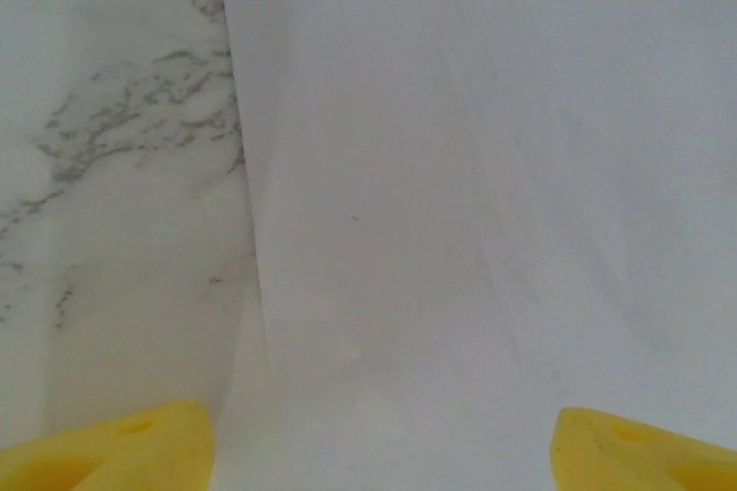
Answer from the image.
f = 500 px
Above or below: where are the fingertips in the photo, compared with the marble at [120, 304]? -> Below
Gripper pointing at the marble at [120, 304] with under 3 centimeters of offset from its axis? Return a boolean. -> False
